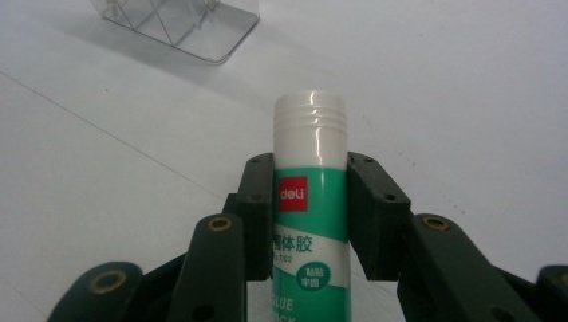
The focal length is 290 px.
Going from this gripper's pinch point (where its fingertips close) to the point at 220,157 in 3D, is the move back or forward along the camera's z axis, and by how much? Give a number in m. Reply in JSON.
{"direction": "forward", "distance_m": 0.064}

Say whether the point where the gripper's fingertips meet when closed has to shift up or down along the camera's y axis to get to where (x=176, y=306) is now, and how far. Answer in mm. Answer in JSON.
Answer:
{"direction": "down", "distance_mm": 18}

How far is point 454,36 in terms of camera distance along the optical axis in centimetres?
20.9

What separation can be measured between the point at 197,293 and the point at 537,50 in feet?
0.857

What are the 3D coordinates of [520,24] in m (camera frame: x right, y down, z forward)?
(0.172, -0.098, 0.210)

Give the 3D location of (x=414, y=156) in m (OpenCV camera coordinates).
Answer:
(0.077, -0.002, 0.170)

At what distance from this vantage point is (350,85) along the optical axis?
195 mm

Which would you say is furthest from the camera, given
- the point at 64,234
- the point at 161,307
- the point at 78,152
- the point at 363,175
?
the point at 78,152

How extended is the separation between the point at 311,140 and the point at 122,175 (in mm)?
136

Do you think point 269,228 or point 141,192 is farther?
point 141,192

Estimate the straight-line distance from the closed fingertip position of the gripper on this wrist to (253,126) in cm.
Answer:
8.2

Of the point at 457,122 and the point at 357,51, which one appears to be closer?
the point at 457,122

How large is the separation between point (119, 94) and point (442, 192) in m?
0.217

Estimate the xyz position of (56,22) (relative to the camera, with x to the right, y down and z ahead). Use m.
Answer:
(-0.190, -0.116, 0.242)

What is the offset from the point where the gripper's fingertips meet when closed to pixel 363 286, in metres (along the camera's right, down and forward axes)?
(0.030, 0.054, 0.028)

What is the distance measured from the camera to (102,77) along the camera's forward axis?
8.34 inches

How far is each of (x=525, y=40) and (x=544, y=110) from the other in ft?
0.194

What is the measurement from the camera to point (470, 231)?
0.150 m

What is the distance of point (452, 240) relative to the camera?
0.207 ft

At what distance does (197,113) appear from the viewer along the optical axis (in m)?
0.192

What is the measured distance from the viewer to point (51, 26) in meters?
0.241

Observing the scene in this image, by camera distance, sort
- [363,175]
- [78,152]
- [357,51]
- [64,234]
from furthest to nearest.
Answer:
[357,51]
[78,152]
[64,234]
[363,175]

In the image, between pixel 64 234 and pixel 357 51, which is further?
pixel 357 51

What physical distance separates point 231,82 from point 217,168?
0.214 feet

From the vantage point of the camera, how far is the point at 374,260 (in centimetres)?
7.4

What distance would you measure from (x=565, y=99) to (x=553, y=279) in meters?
0.189

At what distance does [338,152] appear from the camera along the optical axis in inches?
3.64
